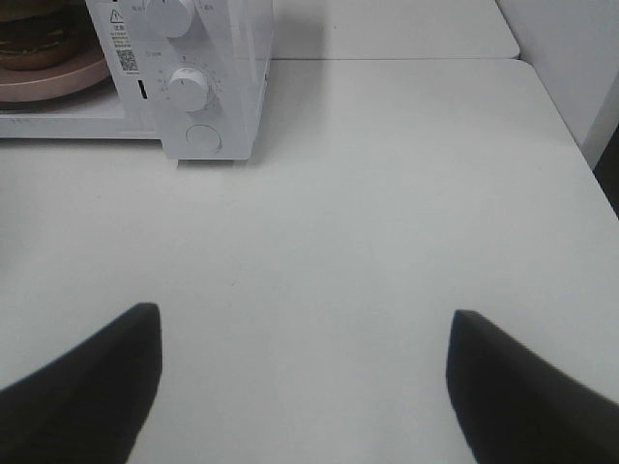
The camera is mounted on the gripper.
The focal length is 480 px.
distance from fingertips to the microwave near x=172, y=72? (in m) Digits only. 0.392
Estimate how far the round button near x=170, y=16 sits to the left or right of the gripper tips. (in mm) left by 110
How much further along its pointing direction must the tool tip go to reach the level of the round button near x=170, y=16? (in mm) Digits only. 332
